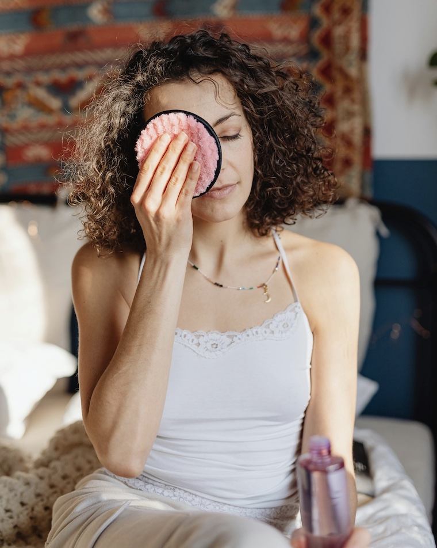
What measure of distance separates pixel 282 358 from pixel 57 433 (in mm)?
667

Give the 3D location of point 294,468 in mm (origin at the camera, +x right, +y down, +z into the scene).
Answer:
(161, 409, 1316)

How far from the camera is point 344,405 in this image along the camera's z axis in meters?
1.29

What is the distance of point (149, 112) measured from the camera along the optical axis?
1.28m

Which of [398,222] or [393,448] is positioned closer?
[393,448]

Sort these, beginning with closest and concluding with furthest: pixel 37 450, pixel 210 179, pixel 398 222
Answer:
pixel 210 179
pixel 37 450
pixel 398 222

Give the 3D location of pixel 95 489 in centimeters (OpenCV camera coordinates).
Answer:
(-24, 42, 122)

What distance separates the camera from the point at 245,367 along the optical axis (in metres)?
1.26

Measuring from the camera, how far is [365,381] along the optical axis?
2104 mm

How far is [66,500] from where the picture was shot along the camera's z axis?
1.26 meters

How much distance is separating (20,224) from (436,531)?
71.4 inches

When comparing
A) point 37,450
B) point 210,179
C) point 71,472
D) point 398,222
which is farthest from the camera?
point 398,222

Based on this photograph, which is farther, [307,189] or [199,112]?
[307,189]

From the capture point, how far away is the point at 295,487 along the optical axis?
1.32 metres

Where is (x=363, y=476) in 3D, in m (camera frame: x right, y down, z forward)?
(0.37, 0.52, 1.61)

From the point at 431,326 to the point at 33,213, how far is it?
5.09 ft

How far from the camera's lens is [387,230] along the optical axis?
225 cm

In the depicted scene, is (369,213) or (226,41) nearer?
(226,41)

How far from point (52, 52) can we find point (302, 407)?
1.85 meters

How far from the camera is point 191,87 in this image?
1.23 meters

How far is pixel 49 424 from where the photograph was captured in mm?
2045

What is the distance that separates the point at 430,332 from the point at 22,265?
5.00 ft

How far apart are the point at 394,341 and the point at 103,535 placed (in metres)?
1.53
